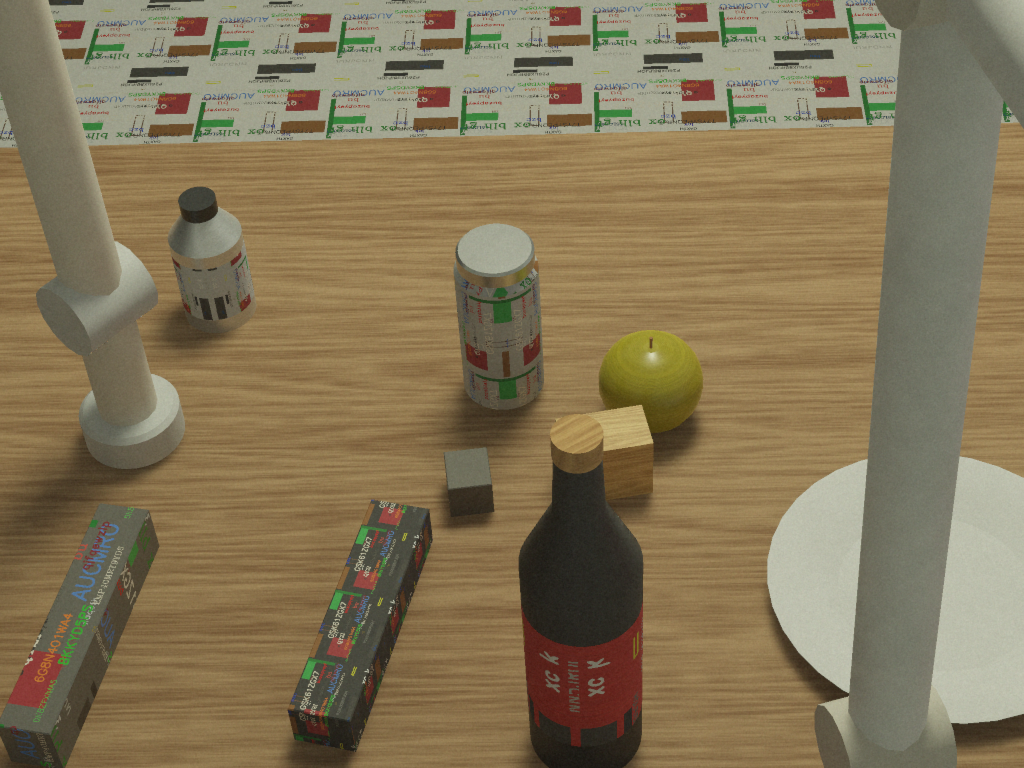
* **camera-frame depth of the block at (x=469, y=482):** 4.5 feet
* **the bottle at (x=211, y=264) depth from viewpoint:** 4.9 feet
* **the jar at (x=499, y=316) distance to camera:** 4.6 feet
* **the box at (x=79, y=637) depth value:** 4.2 feet
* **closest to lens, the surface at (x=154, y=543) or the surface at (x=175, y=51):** The surface at (x=154, y=543)
